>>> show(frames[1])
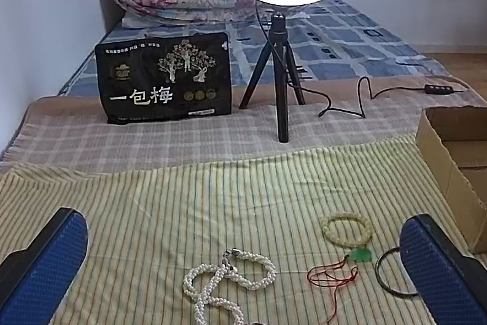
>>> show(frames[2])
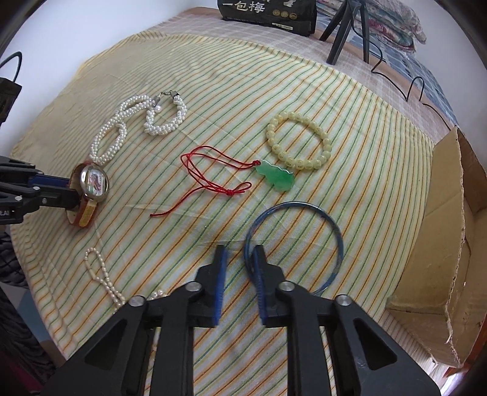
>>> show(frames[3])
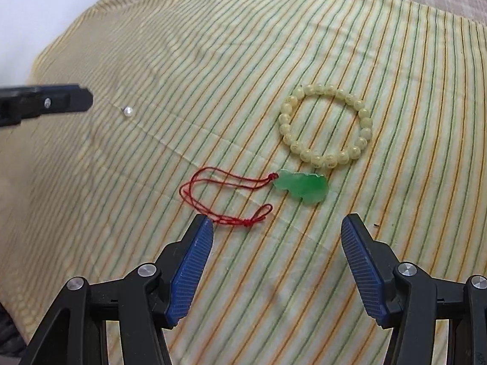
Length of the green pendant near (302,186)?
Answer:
3.1 centimeters
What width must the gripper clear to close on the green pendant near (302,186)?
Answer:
1.6 centimeters
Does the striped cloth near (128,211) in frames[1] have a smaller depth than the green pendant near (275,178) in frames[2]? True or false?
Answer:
false
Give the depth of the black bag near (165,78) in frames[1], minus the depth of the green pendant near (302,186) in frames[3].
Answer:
50.5 centimeters
